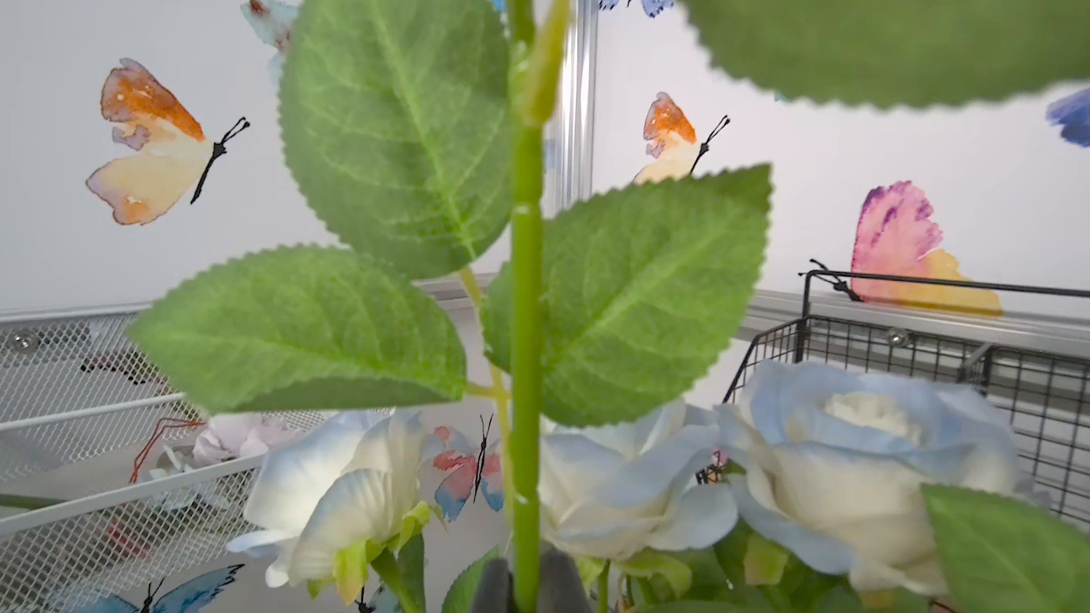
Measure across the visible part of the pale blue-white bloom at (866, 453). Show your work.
Physical size ≈ 6.0 cm
Opposite edges: (848, 575), (879, 374)
Size in the image = sqrt((879 - 848)^2 + (575 - 374)^2) = 203 px
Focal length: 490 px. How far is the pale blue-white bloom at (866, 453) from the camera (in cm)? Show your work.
Distance = focal length * physical size / size in the image = 490 * 6.0 / 203 = 14.5 cm
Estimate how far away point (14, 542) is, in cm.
21.8
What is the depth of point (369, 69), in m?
0.076
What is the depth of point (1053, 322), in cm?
30.8
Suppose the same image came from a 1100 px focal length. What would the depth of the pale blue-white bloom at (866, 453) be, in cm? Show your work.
Distance = focal length * physical size / size in the image = 1100 * 6.0 / 203 = 32.5 cm
